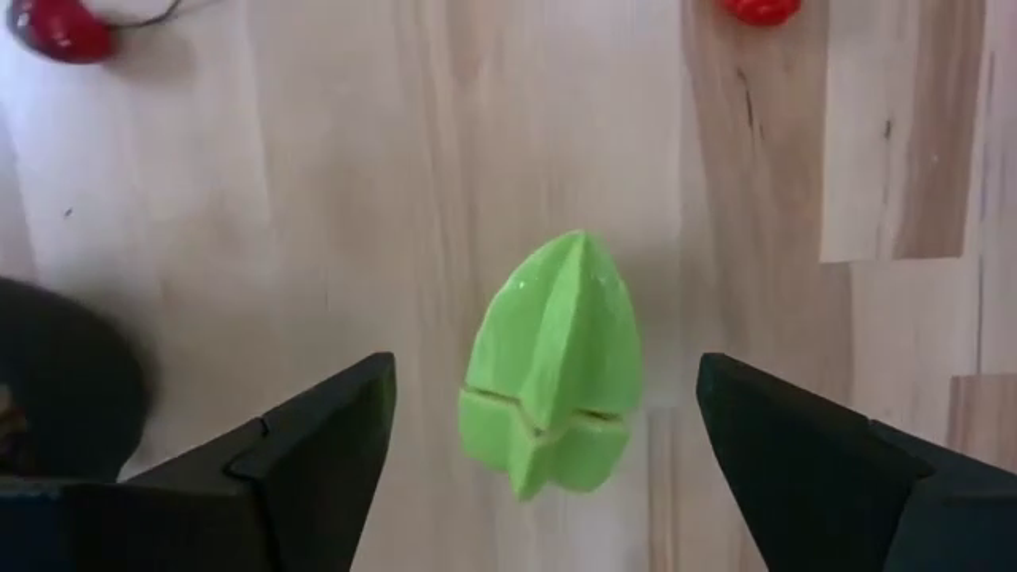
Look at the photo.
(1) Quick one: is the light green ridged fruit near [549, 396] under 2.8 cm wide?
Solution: No.
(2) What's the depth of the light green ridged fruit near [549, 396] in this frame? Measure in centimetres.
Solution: The camera is 13.7 cm from the light green ridged fruit near [549, 396].
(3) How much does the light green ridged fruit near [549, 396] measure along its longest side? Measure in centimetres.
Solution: 7.4 cm, roughly.
